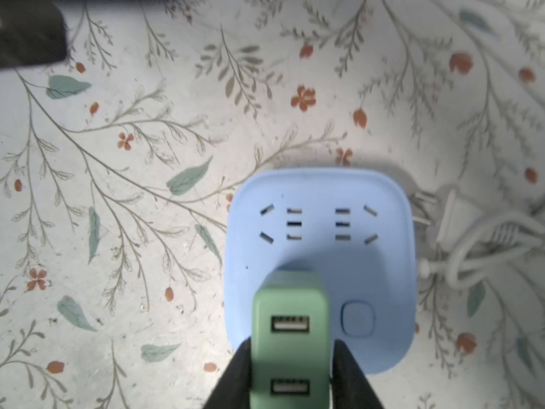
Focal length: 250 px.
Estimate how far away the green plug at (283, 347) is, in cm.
8.1
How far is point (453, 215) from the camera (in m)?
0.152
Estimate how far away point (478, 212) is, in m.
0.151
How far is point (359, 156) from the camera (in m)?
0.160
